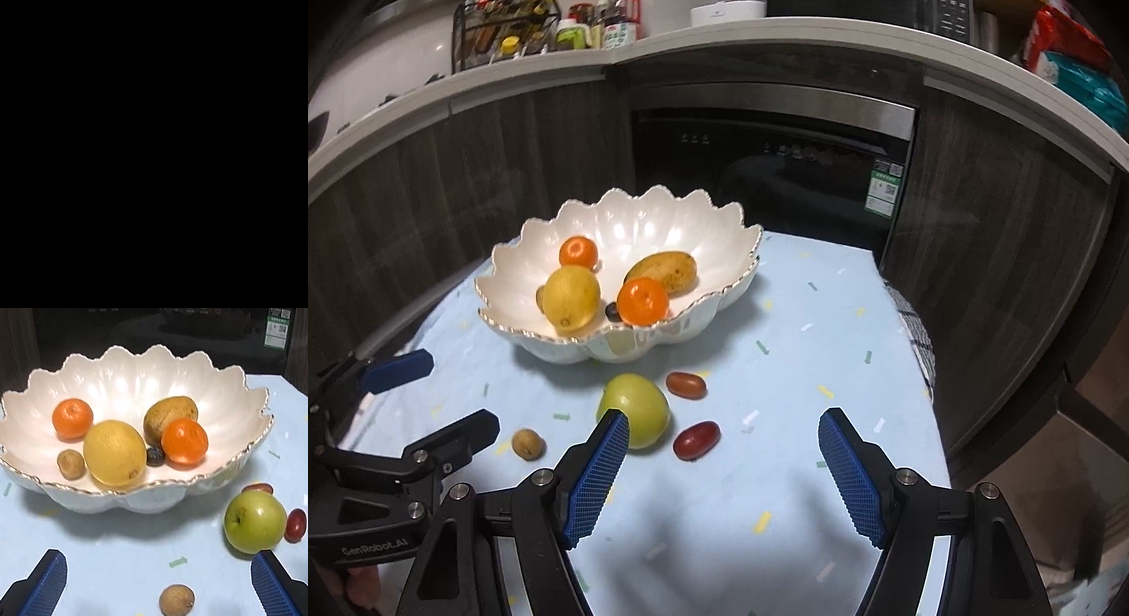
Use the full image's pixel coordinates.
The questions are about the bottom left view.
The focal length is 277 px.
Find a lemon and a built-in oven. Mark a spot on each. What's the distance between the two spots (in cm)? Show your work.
Lemon: at (113, 453), depth ≈ 21.9 cm
Built-in oven: at (162, 317), depth ≈ 49.7 cm
Offset across the image ≈ 31.2 cm
Depth offset = 49.7 - 21.9 = 27.8 cm
Total distance = √(offset across the image² + depth offset²) = √(31.2² + 27.8²) = 41.8 cm
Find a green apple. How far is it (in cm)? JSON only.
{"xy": [255, 522], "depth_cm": 18.3}
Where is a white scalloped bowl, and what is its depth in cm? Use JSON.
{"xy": [117, 384], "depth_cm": 36.4}
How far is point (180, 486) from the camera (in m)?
0.173
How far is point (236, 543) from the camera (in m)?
0.194
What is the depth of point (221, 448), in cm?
28.2
